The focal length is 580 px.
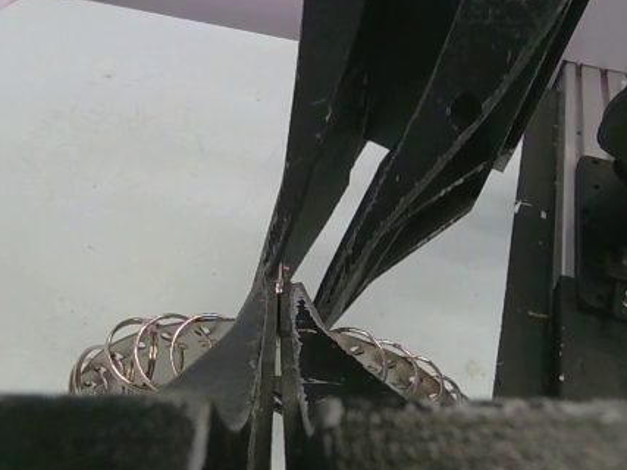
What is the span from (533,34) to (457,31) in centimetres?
1.7

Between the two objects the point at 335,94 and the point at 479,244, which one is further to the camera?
the point at 479,244

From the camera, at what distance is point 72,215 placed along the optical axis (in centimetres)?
47.7

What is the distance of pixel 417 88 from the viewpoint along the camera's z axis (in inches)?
6.49

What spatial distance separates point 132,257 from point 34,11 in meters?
0.497

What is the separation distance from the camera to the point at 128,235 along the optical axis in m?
0.465

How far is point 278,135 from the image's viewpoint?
57.9 centimetres

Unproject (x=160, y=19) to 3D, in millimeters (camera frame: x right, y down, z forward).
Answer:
(-205, -288, 751)

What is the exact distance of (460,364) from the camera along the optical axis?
40.2cm

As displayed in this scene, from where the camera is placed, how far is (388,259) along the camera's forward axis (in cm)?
18.4

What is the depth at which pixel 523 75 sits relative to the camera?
151 millimetres

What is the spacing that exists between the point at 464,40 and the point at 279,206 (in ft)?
0.220

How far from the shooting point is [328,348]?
0.099 m

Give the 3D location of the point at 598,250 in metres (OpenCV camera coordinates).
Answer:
(0.232, 0.012, 0.479)

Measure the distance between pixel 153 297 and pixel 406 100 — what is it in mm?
304

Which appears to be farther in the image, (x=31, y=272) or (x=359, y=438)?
(x=31, y=272)

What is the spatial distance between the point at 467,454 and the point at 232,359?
6.4 centimetres

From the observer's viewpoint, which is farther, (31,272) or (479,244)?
(479,244)

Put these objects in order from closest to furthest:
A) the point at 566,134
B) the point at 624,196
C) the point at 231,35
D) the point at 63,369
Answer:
the point at 63,369, the point at 624,196, the point at 566,134, the point at 231,35

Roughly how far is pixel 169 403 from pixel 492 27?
125mm

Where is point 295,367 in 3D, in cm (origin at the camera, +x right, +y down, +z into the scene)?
(-0.3, 2.1, 9.0)

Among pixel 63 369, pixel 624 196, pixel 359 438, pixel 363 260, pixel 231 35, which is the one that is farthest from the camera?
pixel 231 35

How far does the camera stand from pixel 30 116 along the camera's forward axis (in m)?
0.575
